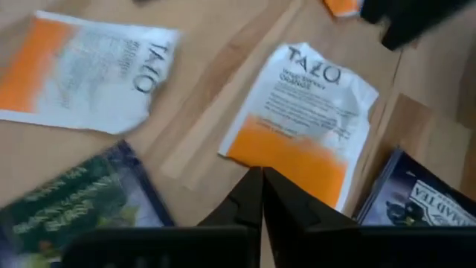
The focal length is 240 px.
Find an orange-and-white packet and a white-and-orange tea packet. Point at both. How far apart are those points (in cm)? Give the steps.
Orange-and-white packet: pixel (298, 132), depth: about 12.6 cm
White-and-orange tea packet: pixel (86, 73), depth: about 12.2 cm
Difference in the image plane: about 11.3 cm
Depth difference = 12.6 - 12.2 = 0.4 cm
Straight-line distance = sqrt(difference in the image plane^2 + depth difference^2) = sqrt(11.3^2 + 0.4^2) = 11.3 cm
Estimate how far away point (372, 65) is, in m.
0.15
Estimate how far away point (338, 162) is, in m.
0.12
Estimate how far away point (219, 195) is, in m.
0.11
